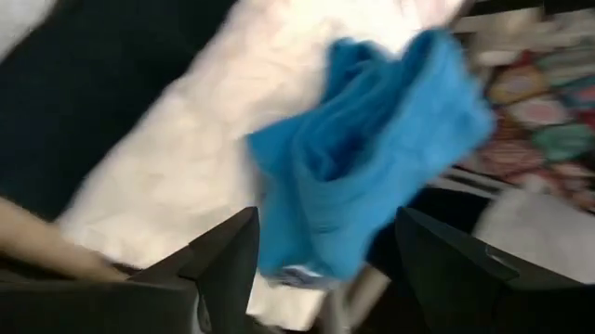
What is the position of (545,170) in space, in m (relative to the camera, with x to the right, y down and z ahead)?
(1.808, 0.003, 2.195)

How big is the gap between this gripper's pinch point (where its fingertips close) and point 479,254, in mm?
52

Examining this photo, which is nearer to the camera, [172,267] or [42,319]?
[42,319]

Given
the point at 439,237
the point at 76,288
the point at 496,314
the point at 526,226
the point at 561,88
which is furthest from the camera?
the point at 561,88

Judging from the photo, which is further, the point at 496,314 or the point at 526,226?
the point at 526,226

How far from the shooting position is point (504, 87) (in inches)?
105.49

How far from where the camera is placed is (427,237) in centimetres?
8.2

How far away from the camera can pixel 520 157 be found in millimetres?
2340

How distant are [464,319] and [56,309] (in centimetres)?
7.5

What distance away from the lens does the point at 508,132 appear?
2.486 metres

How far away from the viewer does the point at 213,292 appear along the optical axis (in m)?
0.063

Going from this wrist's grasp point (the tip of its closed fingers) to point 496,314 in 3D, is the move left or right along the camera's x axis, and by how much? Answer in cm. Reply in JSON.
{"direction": "right", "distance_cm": 2.8}

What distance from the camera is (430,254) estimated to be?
80mm

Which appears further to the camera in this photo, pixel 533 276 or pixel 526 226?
pixel 526 226

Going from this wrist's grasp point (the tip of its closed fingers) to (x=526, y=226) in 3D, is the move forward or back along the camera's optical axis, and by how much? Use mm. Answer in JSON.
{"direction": "forward", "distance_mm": 651}

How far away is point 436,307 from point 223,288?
55mm

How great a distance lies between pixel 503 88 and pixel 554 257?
2548mm

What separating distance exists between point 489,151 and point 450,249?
2.895 m

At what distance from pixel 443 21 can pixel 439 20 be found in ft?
0.046

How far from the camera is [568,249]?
67.5cm

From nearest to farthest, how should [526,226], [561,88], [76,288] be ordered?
[76,288], [526,226], [561,88]

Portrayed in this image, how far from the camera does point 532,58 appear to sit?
2.614m

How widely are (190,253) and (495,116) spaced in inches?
122.84

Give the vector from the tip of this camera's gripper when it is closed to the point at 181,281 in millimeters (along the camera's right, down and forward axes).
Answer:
(-33, 3, -52)

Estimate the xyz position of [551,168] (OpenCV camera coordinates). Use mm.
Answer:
(1841, -11, 2176)

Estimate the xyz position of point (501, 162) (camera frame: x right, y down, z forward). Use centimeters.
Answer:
(162.3, -5.7, 240.4)

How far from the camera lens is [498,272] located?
0.198ft
